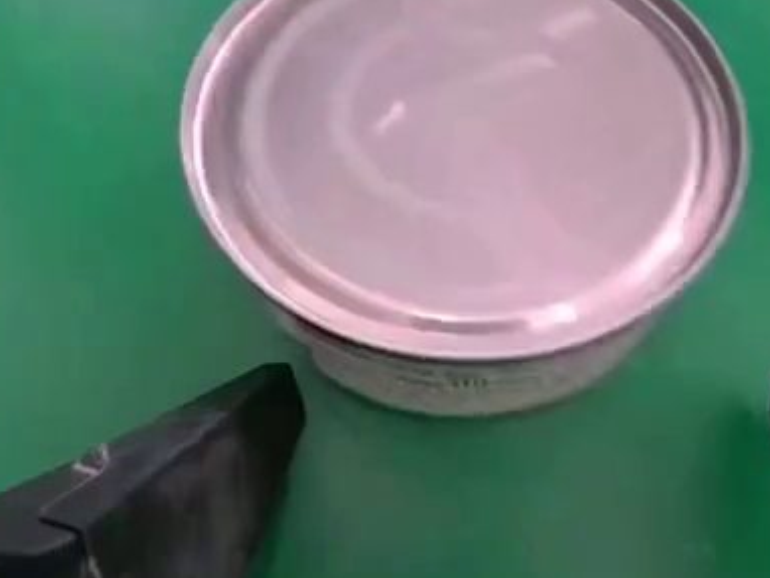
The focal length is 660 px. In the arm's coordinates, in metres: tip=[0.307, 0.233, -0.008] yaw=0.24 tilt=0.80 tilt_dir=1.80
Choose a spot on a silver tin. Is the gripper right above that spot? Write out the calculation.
Silver tin: pixel (464, 146)
Where the gripper would land: (550, 401)
Gap right in the picture ~ -0.014 m
Gap up in the picture ~ 0.030 m
Picture right, in the arm's axes = (cos(yaw), sin(yaw)) = (cos(0.24), sin(0.24)) = (0.971, 0.238)
Picture up, in the arm's axes = (-sin(yaw), cos(yaw)) = (-0.238, 0.971)
Move = gap right * picture right + gap up * picture up = -0.014 * (0.971, 0.238) + 0.030 * (-0.238, 0.971) = (-0.021, 0.026) m
Goal = tip + move = (0.307, 0.233) + (-0.021, 0.026) = (0.286, 0.259) m
Distance to move = sqrt((-0.021)**2 + 0.026**2) = 0.033 m
Lined up (within 0.02 m)? 0.033 >= 0.02, so no
